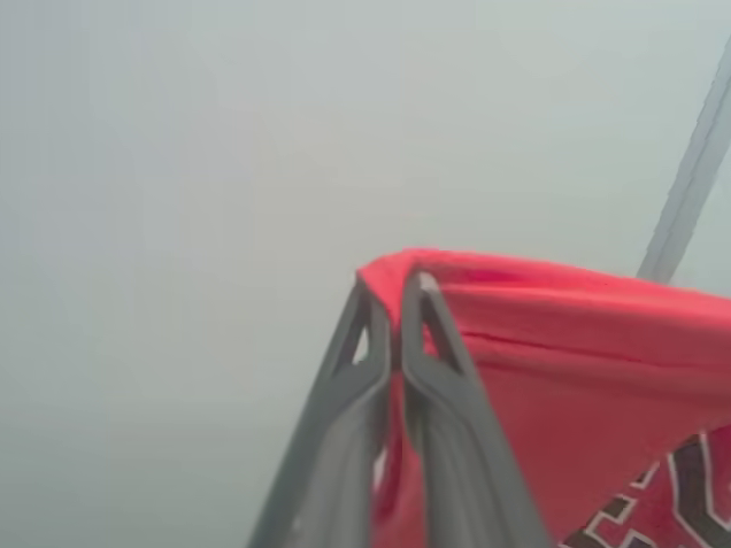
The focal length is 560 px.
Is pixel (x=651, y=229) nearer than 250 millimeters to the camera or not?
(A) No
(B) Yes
A
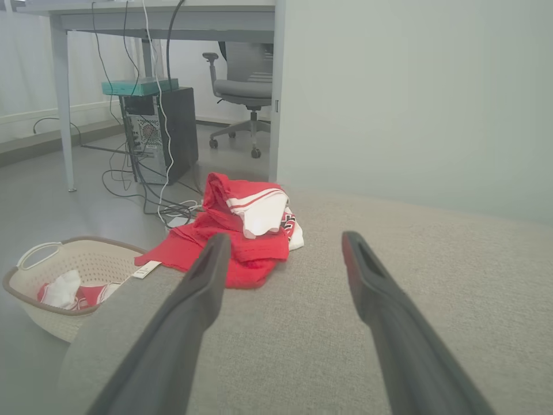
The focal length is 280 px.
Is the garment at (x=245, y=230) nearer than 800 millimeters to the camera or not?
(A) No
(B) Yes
B
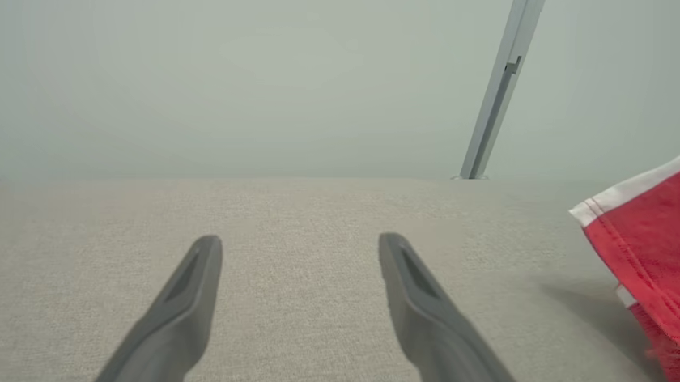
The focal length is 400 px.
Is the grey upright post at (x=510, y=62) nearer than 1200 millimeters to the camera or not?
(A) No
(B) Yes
B
